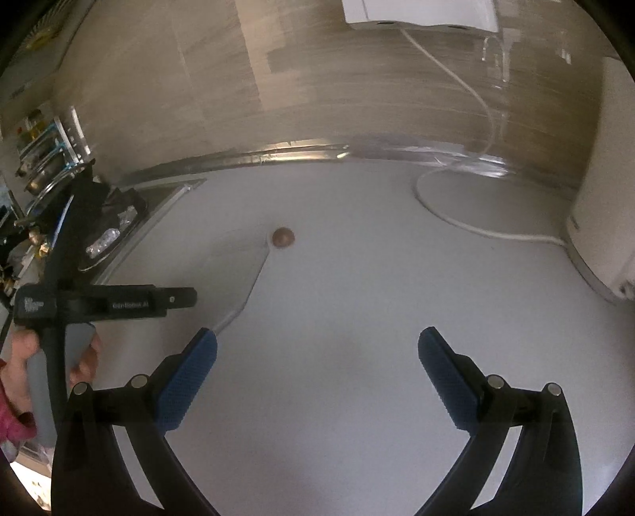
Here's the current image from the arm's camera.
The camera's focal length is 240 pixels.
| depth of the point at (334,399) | 14.6 cm |
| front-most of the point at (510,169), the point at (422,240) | the point at (422,240) |
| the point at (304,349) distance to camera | 17.6 cm |
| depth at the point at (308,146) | 39.3 cm |
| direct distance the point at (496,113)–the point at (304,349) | 38.5 cm |
